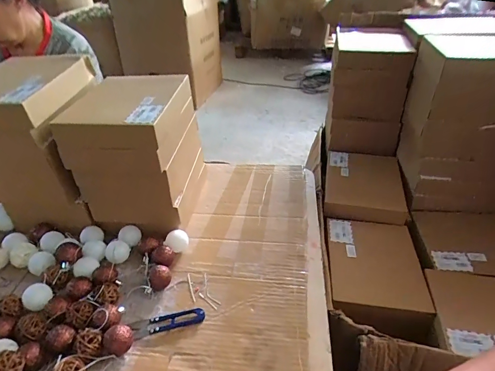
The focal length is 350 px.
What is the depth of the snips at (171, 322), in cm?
50.0
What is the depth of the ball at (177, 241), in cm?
60.8
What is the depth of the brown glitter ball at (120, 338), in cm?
46.1
